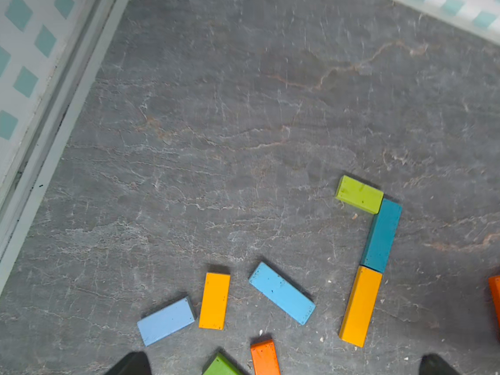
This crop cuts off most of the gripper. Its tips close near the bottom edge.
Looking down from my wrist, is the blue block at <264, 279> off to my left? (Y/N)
Y
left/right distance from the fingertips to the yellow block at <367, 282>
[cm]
right: 11.1cm
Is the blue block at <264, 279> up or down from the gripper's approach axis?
down
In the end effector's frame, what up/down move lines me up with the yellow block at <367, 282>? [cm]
down: 16.9cm
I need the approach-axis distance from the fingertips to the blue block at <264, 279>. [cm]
22.3cm
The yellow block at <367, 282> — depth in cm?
38.2cm
